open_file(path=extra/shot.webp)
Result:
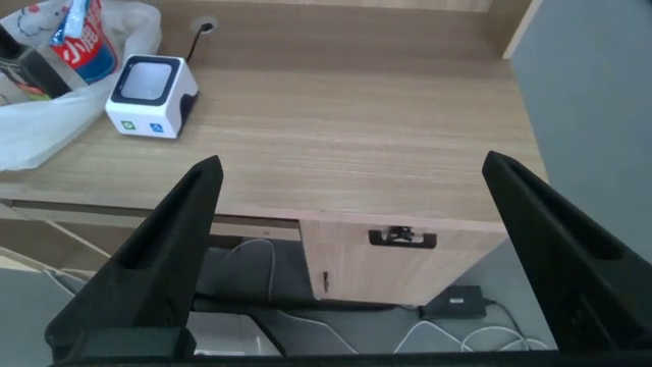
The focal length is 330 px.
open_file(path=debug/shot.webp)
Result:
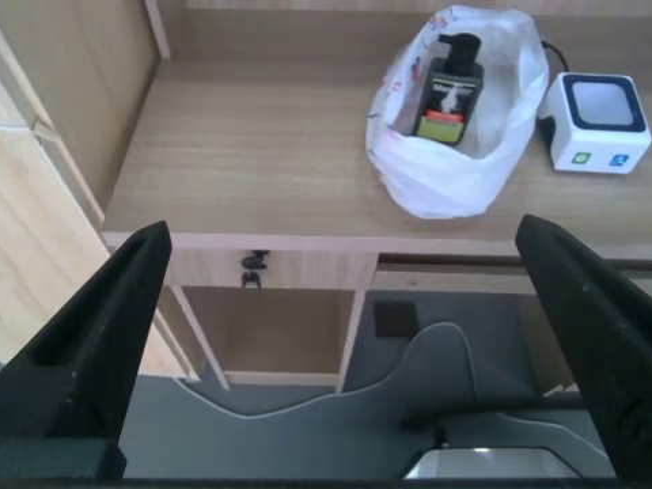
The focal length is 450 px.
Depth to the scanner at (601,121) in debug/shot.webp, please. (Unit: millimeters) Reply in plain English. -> Depth: 528mm.
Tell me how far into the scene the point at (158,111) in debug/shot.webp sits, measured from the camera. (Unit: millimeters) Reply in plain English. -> The point at (158,111) in debug/shot.webp sits about 582mm away.
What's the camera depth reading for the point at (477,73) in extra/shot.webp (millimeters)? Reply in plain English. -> That's 561mm.
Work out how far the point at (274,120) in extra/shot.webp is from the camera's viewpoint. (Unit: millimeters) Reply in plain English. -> I'd estimate 504mm.
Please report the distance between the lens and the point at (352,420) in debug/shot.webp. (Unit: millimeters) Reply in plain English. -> I'd estimate 1032mm.
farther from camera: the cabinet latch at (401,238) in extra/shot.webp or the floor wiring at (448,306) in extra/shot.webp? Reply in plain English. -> The floor wiring is deeper.
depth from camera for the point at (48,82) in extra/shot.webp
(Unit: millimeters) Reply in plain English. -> 499mm or so.
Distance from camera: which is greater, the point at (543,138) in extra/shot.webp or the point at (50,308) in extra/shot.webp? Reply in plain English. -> The point at (543,138) in extra/shot.webp is deeper.
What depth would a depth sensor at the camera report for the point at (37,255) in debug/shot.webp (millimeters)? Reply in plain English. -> Maybe 587mm.
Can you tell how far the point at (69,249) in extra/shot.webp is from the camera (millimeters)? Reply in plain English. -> Roughly 1009mm from the viewpoint.
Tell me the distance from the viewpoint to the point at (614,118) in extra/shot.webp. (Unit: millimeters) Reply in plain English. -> I'd say 1469mm.
